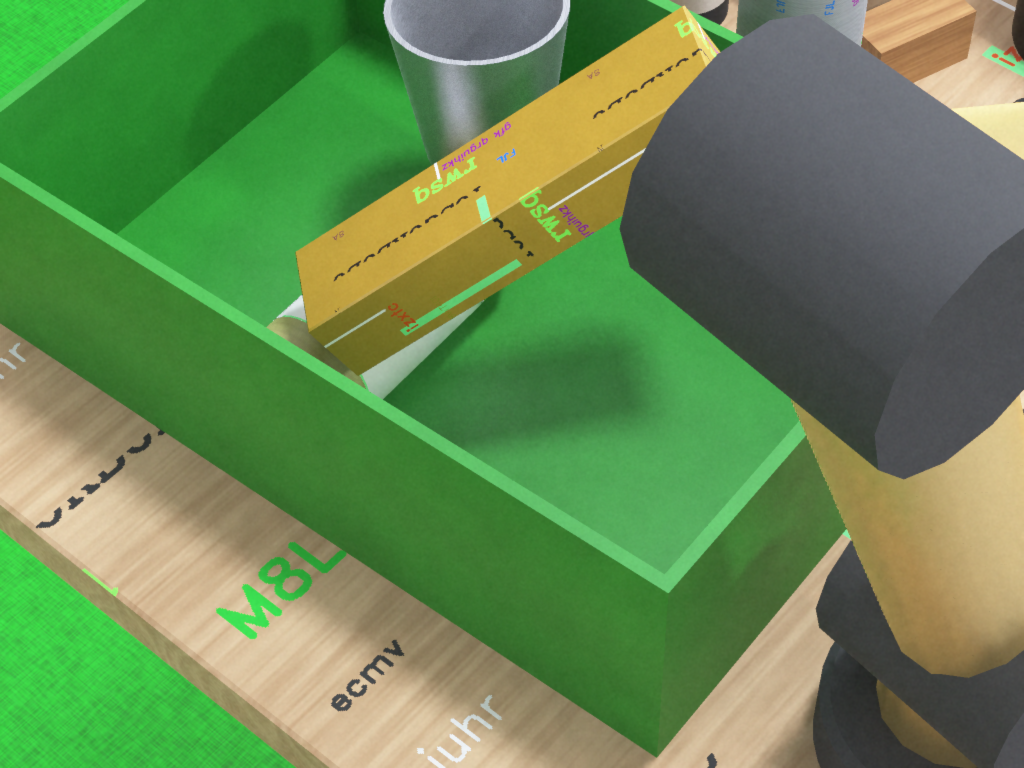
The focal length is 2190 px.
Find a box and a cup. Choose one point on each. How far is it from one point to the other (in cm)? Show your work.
Box: at (496, 201), depth ≈ 87.4 cm
Cup: at (474, 87), depth ≈ 94.6 cm
Difference across the image ≈ 5.6 cm
Depth difference = 94.6 - 87.4 = 7.2 cm
Straight-line distance = sqrt(difference across the image^2 + depth difference^2) = sqrt(5.6^2 + 7.2^2) = 9.1 cm
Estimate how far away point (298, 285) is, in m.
1.038
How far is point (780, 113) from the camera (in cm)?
52.1
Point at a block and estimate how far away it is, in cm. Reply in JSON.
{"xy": [919, 35], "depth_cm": 109.6}
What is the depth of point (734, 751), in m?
0.880
